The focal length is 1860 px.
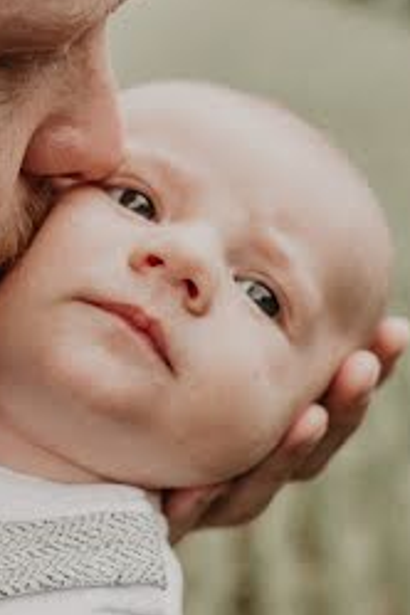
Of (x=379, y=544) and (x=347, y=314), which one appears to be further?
(x=379, y=544)

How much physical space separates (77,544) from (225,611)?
2.60 metres

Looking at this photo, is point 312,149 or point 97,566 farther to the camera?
point 312,149

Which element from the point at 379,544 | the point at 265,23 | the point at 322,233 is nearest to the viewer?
the point at 322,233

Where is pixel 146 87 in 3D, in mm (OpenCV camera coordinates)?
(-53, -203, 1709)

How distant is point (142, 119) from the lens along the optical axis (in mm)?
1617

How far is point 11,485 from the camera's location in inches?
55.6

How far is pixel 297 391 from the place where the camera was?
5.17 ft

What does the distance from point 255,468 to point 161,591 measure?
31 cm

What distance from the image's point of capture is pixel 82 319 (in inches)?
56.1

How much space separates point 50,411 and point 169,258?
150mm

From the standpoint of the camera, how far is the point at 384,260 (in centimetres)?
165

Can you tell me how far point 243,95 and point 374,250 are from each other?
18cm

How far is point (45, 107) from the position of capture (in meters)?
1.21

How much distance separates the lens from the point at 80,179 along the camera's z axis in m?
1.44

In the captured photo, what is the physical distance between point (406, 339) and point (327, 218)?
20 cm

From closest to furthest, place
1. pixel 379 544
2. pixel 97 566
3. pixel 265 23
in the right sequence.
pixel 97 566
pixel 379 544
pixel 265 23

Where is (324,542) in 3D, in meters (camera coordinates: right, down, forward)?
(0.28, 0.55, 4.36)

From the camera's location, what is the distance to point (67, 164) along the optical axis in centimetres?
131

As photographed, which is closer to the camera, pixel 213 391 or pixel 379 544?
pixel 213 391

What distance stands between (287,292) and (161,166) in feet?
0.49

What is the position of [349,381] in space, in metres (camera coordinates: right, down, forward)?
(0.13, 0.06, 1.62)

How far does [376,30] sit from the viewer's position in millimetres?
20922
